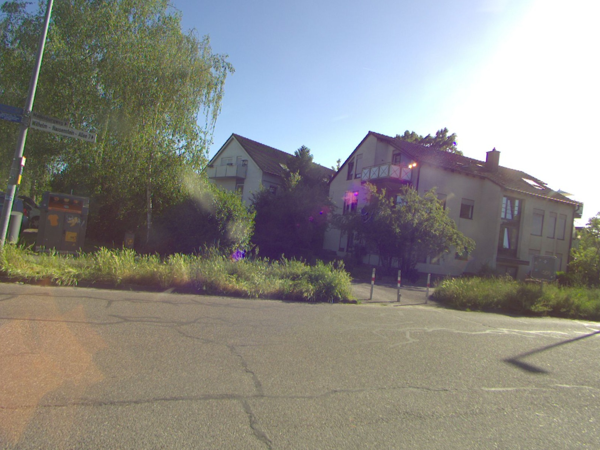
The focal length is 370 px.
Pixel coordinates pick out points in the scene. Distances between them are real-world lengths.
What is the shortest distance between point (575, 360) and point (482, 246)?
2104 cm

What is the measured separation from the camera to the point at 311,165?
33.8 m

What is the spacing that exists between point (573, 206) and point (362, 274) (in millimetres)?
19395

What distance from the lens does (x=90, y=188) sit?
16077 millimetres

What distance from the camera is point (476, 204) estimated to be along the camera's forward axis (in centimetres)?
2673

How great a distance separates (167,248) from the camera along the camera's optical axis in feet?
43.8

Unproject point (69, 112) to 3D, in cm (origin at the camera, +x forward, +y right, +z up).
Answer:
(1449, -924, 433)

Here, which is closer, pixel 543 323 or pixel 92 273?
pixel 92 273

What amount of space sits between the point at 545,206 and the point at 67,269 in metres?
29.9

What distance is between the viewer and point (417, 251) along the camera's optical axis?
20.8m

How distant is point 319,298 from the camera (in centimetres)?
1010

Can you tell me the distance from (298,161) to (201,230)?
21772 mm

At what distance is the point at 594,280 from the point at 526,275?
5213mm

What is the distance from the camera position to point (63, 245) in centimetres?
1052

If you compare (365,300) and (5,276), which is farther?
(365,300)

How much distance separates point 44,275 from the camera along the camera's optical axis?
7520 millimetres

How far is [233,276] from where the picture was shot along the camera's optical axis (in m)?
10.2

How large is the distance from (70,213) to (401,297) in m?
10.8

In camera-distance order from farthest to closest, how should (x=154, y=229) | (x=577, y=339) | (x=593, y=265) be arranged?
(x=593, y=265) → (x=154, y=229) → (x=577, y=339)

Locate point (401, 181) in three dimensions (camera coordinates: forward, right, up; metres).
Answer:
(24.17, 6.45, 2.67)

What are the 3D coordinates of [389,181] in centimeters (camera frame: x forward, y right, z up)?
(2392, 561, 263)

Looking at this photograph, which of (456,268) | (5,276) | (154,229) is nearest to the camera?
(5,276)
